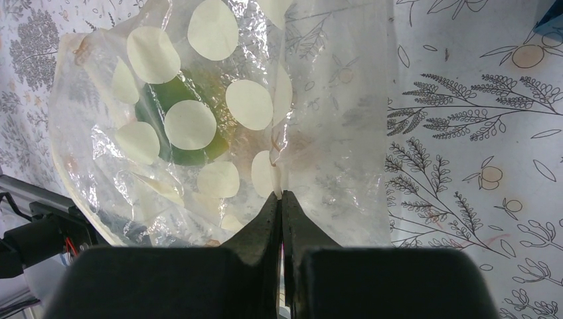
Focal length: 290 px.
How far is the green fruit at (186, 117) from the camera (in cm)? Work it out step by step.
True span ≈ 5.0 cm
Edge pixels: (172, 79), (205, 163)
Apparent span = √((205 - 172)² + (163 - 79)²) = 90 px
Depth = focal length × true span / apparent span = 290 × 5.0 / 90 = 16.1 cm
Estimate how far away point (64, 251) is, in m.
0.458
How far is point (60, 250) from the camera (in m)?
0.452
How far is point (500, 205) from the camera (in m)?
0.156
